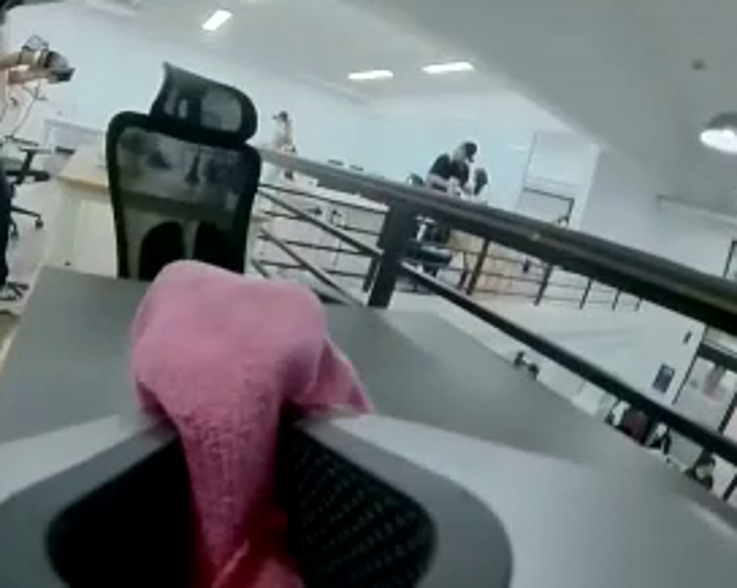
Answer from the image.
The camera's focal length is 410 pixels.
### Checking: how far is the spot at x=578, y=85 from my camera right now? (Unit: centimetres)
383.6 cm

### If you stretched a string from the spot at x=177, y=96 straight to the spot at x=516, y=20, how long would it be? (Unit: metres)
3.369 m

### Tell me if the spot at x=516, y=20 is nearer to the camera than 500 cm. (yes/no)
Yes

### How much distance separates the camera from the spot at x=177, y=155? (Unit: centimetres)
90.1 cm

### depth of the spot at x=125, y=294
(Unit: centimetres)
53.6 cm

